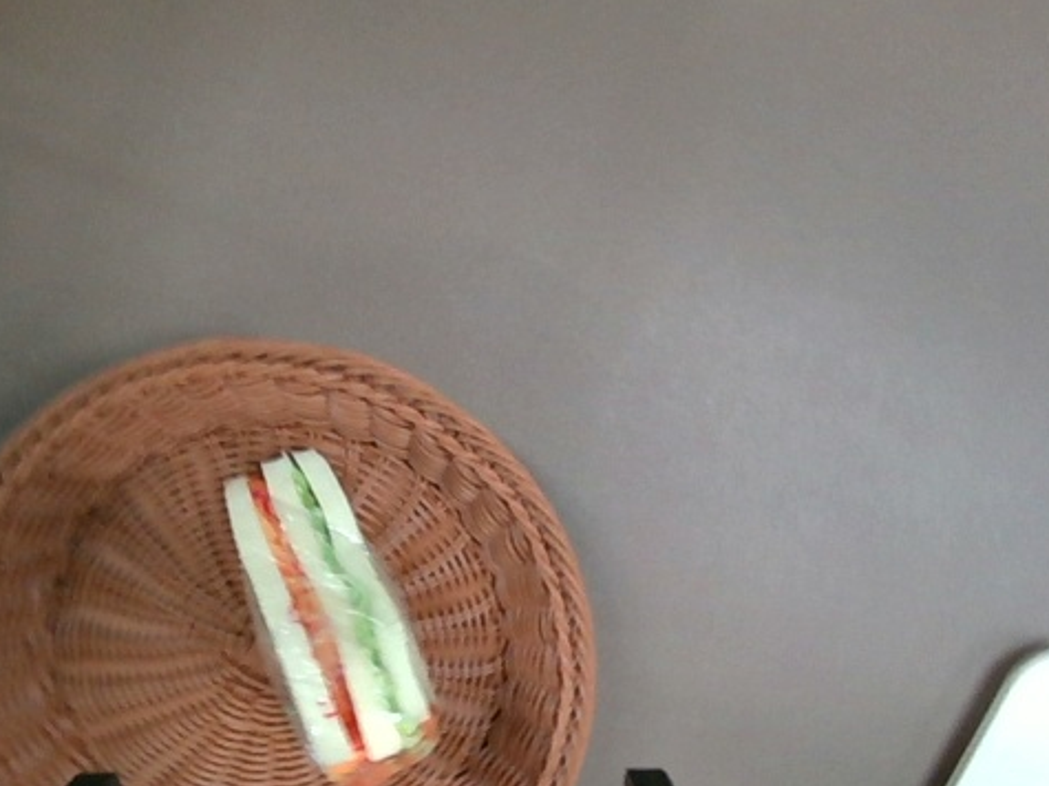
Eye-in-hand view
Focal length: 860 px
Q1. how wide would u say the sandwich is
Measure in m.
A1. I'd estimate 0.051 m.

Q2. How far away from the viewer does the sandwich sit in m?
A2. I'd say 0.329 m.

